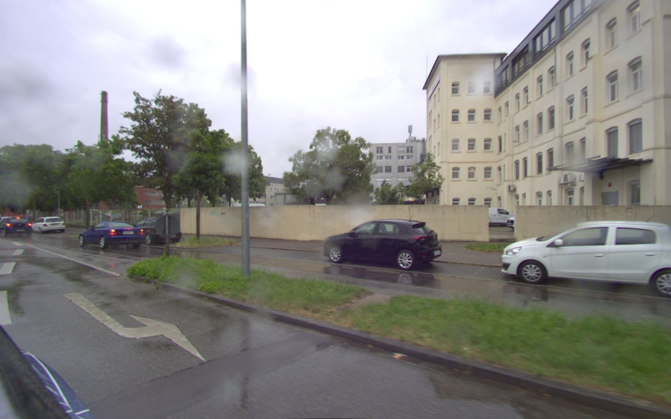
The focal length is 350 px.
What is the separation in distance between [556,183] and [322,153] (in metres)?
22.2

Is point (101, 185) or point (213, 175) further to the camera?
point (101, 185)

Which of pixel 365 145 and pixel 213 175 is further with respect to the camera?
pixel 365 145

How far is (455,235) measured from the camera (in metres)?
17.8

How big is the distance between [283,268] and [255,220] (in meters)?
3.51

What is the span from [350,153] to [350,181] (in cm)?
162

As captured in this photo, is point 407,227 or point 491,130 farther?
point 491,130

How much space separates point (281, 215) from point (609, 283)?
14923mm

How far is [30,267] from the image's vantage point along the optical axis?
993 cm

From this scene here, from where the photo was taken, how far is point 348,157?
19.6 m

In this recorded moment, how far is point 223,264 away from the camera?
2294 cm

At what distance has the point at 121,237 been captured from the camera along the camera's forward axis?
15518 millimetres

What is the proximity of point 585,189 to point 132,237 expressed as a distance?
2958 cm

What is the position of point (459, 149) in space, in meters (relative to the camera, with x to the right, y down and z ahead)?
(16.85, -7.39, 45.41)

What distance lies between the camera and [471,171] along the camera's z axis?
4533 cm

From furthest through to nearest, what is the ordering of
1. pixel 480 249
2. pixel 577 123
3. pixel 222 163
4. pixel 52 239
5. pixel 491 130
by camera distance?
pixel 491 130 → pixel 52 239 → pixel 577 123 → pixel 222 163 → pixel 480 249

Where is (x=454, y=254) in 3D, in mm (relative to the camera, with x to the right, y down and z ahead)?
(4570, 1644, 12871)

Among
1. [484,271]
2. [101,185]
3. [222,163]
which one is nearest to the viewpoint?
[484,271]

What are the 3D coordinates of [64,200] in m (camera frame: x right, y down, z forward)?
(-36.39, -1.02, 47.80)

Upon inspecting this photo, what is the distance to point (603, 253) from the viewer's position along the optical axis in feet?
24.7

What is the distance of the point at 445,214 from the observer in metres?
17.9

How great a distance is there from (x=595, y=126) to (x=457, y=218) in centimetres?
1559

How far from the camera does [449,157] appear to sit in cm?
4540
